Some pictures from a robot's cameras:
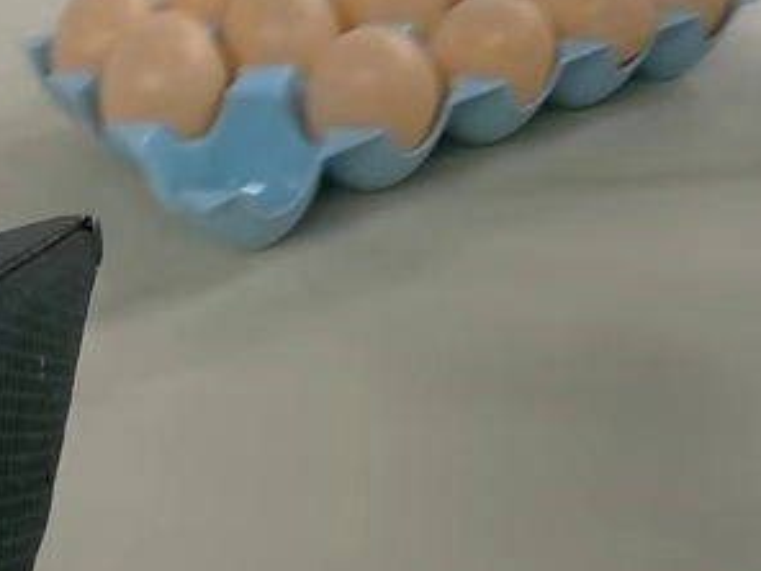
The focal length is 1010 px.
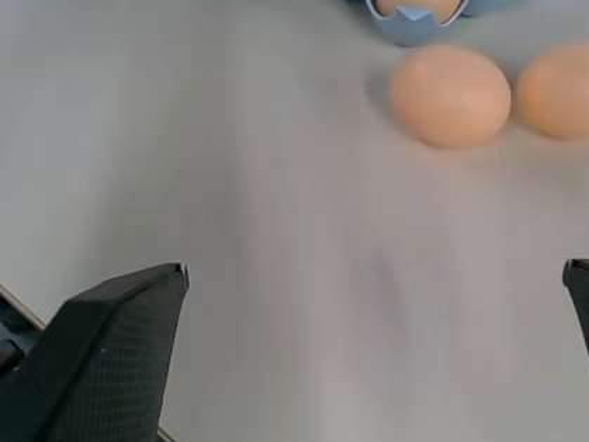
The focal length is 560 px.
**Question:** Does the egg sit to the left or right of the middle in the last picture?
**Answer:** right

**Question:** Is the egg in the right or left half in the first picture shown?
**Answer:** left

